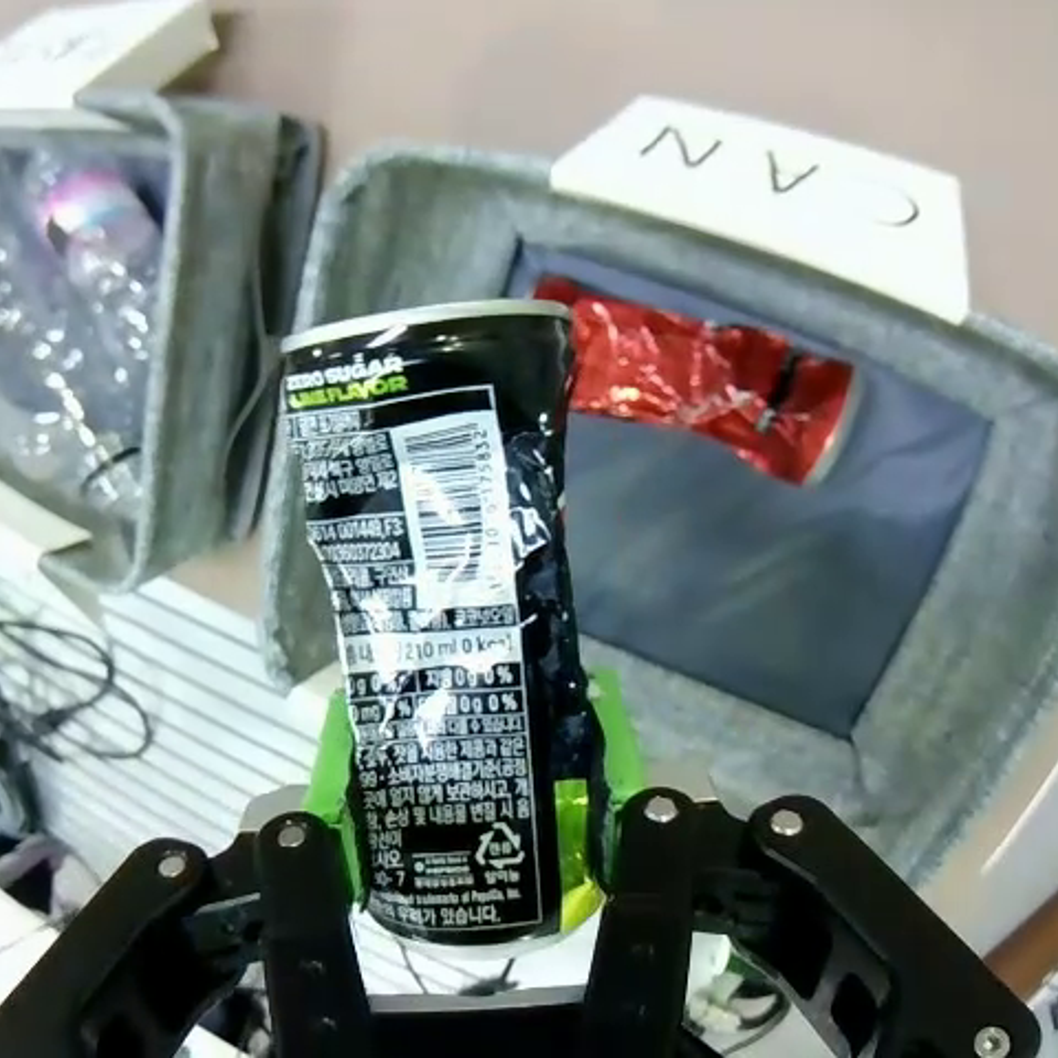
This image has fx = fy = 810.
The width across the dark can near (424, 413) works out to 3.6 centimetres.
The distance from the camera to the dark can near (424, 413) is 11.6 centimetres.
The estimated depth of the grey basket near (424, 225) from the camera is 30.0 centimetres.
